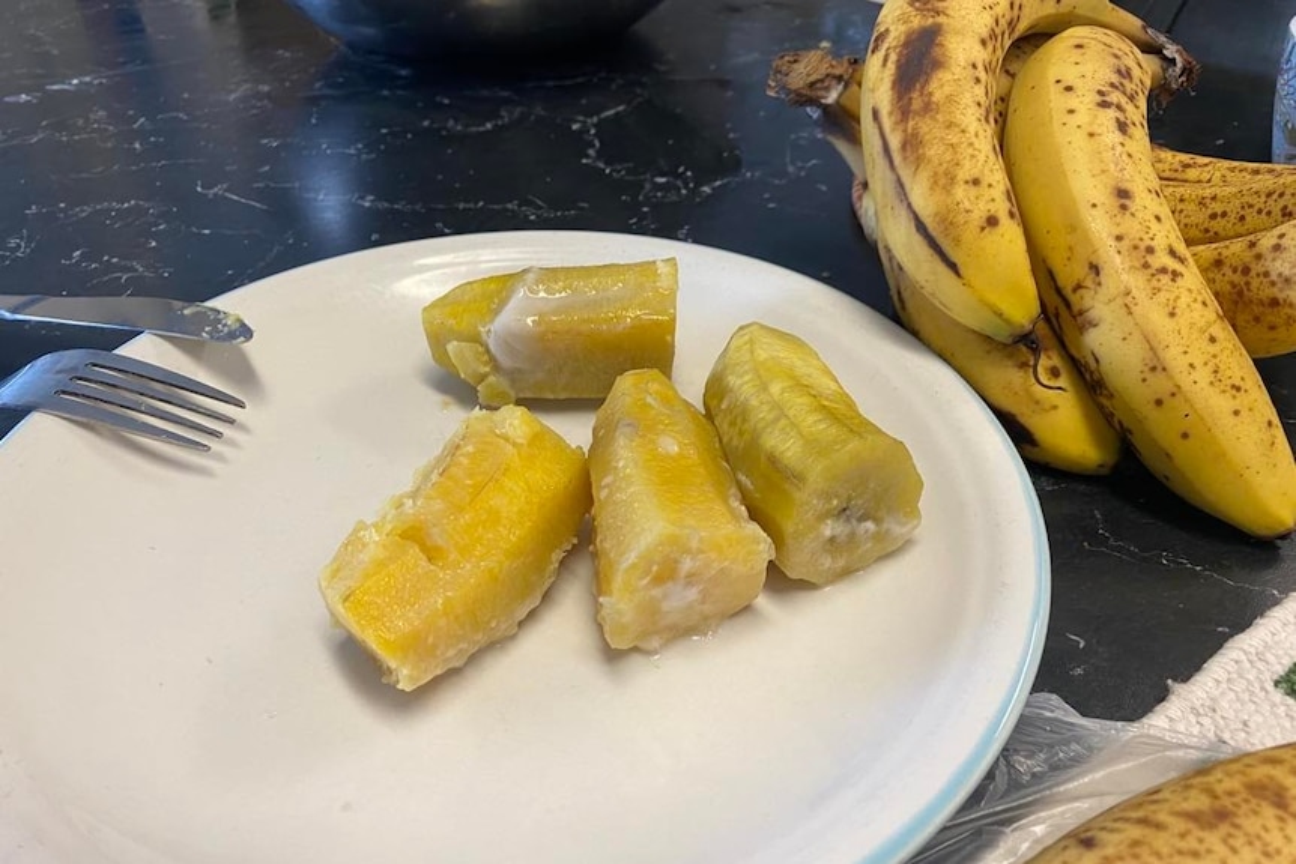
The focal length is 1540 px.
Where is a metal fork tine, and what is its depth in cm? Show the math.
Location: (118, 421)
Edge pixels: (42, 403), (211, 448)
Span in the image = sqrt((211 - 42)**2 + (448 - 403)**2) = 175 px
Actual span ~ 4.6 cm
Depth = focal length * actual span / span in the image = 1540 * 4.6 / 175 = 40.5 cm
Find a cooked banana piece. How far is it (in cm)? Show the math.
Location: (460, 547)
Edge pixels: (367, 649), (560, 436)
Span in the image = sqrt((560 - 367)**2 + (649 - 436)**2) = 287 px
Actual span ~ 6.9 cm
Depth = focal length * actual span / span in the image = 1540 * 6.9 / 287 = 37.0 cm
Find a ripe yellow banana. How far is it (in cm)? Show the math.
Location: (1008, 374)
Edge pixels: (851, 203), (1110, 471)
Span in the image = sqrt((1110 - 851)**2 + (471 - 203)**2) = 373 px
Actual span ~ 10.4 cm
Depth = focal length * actual span / span in the image = 1540 * 10.4 / 373 = 42.9 cm
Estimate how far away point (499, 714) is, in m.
0.363
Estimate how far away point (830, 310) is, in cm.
46.1
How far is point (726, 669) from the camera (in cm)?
37.1
